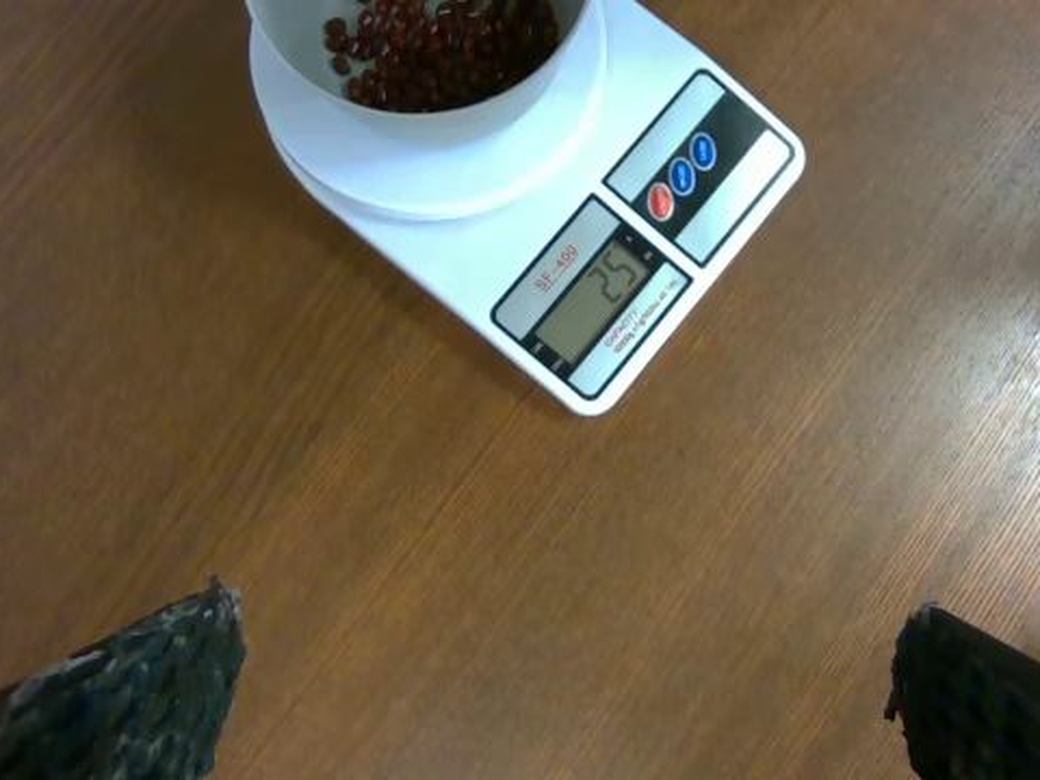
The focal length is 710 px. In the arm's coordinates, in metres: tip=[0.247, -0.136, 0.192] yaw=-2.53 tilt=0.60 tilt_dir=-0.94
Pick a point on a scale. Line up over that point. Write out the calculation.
Scale: at (566, 224)
Spot straight below the gripper: (581, 540)
Gap right in the image: about -0.007 m
Gap up in the image: about 0.129 m
Image right, in the arm's axes = (cos(yaw), sin(yaw)) = (cos(-2.53), sin(-2.53)) = (-0.819, -0.574)
Image up, in the arm's axes = (-sin(yaw), cos(yaw)) = (0.574, -0.819)
Move = gap right * image right + gap up * image up = -0.007 * (-0.819, -0.574) + 0.129 * (0.574, -0.819) = (0.080, -0.102) m
New position = tip + move = (0.247, -0.136) + (0.080, -0.102) = (0.327, -0.238) m
Length of the move = sqrt(0.080^2 + (-0.102)^2) = 0.130 m
Lined up already (within 0.02 m)? 0.130 >= 0.02, so no
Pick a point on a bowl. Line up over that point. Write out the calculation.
Bowl: at (432, 128)
Spot straight below the gripper: (581, 540)
Gap right in the image: about -0.052 m
Gap up in the image: about 0.144 m
Image right, in the arm's axes = (cos(yaw), sin(yaw)) = (cos(-2.53), sin(-2.53)) = (-0.819, -0.574)
Image up, in the arm's axes = (-sin(yaw), cos(yaw)) = (0.574, -0.819)
Move = gap right * image right + gap up * image up = -0.052 * (-0.819, -0.574) + 0.144 * (0.574, -0.819) = (0.125, -0.088) m
New position = tip + move = (0.247, -0.136) + (0.125, -0.088) = (0.372, -0.224) m
Length of the move = sqrt(0.125^2 + (-0.088)^2) = 0.153 m
Lined up already (within 0.02 m)? 0.153 >= 0.02, so no
